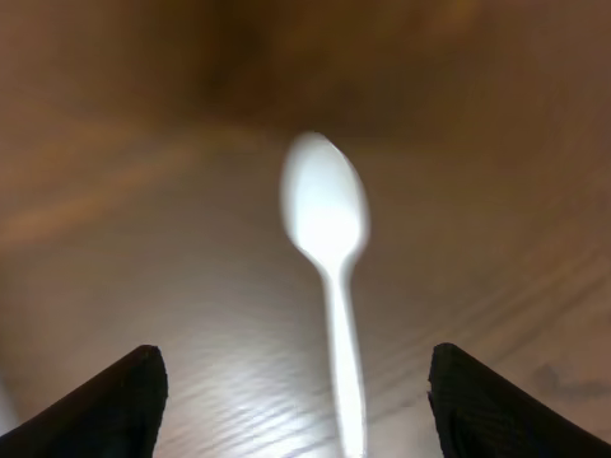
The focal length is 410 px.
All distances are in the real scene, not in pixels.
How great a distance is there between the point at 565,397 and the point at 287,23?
0.807ft

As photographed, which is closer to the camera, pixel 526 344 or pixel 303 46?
pixel 303 46

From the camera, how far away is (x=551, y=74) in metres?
0.21

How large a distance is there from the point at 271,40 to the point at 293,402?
182 millimetres

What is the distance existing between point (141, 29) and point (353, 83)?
10.2 centimetres

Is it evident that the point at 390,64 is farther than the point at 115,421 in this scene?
Yes

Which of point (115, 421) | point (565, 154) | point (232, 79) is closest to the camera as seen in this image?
point (115, 421)

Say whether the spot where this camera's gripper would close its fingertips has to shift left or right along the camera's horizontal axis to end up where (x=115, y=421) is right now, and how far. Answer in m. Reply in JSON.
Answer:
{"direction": "left", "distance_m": 0.029}

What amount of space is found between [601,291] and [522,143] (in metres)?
0.09

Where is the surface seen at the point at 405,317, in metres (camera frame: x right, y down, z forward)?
(0.052, 0.046, 0.216)

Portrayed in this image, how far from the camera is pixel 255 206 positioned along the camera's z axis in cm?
20.2

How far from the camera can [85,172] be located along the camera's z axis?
19.2 centimetres

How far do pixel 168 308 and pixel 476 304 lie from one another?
0.520 feet

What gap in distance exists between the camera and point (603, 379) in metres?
0.23

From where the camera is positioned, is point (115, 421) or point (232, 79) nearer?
point (115, 421)

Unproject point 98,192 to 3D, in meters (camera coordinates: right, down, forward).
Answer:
(-0.099, -0.017, 0.194)

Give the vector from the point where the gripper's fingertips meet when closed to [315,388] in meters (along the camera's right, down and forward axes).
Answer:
(0.009, 0.049, 0.121)

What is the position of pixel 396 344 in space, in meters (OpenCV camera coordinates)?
(0.047, 0.060, 0.218)

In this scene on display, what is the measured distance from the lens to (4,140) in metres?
0.19

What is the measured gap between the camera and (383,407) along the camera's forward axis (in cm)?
22.1

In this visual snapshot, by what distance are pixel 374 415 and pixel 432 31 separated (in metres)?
0.20

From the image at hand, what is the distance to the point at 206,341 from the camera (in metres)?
0.21

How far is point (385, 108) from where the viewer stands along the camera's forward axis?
203 millimetres

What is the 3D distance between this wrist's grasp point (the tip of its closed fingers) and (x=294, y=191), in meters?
0.12

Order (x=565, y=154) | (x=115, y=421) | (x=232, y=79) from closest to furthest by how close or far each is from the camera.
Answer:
(x=115, y=421), (x=232, y=79), (x=565, y=154)

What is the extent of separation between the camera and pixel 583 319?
226 mm

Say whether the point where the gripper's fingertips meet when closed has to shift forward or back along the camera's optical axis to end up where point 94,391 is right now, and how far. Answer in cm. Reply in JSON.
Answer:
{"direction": "back", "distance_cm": 2.6}
